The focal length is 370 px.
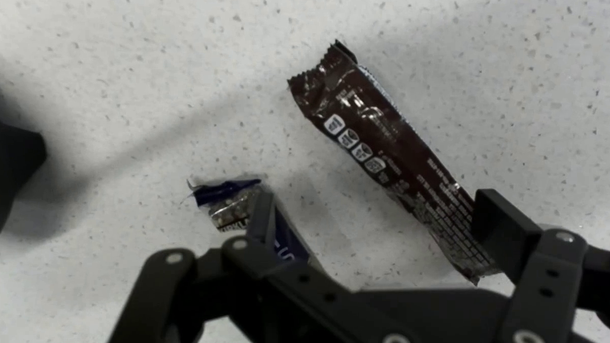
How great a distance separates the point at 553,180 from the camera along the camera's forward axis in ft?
0.589

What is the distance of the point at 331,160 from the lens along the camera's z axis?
19.5 cm

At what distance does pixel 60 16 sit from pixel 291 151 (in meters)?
0.133

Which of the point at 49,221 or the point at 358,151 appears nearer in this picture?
the point at 358,151

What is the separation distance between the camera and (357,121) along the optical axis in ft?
0.509

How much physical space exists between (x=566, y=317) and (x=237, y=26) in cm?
16.2

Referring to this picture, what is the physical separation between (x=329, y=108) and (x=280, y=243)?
0.084m

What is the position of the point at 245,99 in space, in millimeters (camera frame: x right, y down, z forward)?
(-30, -37, 188)

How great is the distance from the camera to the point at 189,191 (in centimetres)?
21.6

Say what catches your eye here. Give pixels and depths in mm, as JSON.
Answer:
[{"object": "brown bar", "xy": [395, 161], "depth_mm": 158}, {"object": "blue-ended bar", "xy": [230, 206], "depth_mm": 200}]

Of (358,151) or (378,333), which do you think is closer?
(378,333)

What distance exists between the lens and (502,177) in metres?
0.183

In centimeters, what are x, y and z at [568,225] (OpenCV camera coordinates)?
(13.2, 2.7, 18.8)

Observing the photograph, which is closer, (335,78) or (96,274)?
(335,78)

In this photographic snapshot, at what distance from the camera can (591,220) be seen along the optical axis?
185 millimetres

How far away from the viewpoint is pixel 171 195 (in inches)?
8.61

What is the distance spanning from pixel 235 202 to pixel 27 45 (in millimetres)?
136

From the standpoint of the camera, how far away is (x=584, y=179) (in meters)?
0.177
